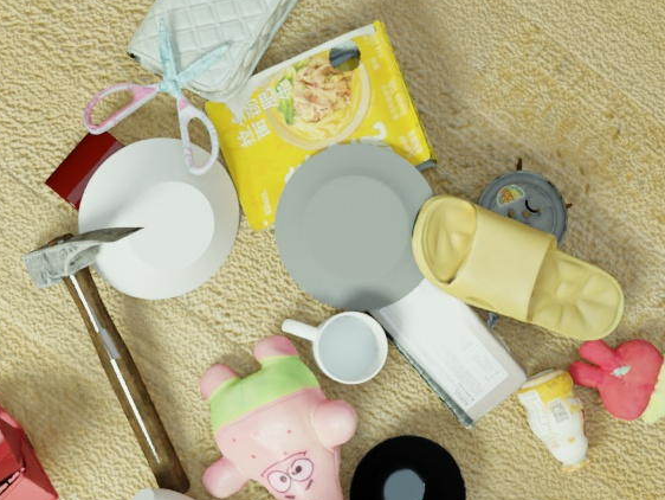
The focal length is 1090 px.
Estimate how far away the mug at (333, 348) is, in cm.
115.3
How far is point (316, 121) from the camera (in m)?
1.149
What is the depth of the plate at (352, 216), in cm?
114.9
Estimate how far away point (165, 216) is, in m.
1.121
